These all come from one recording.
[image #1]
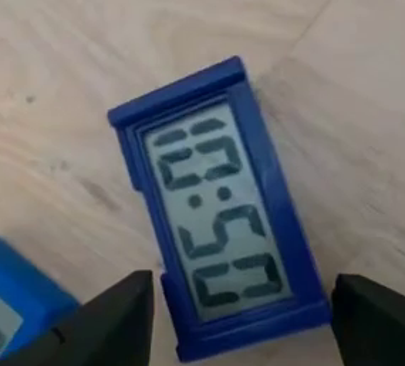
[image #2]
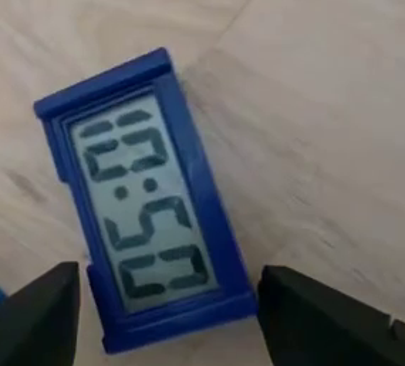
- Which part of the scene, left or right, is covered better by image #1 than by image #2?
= left
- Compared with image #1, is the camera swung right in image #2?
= yes
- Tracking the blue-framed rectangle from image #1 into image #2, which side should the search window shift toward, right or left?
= left
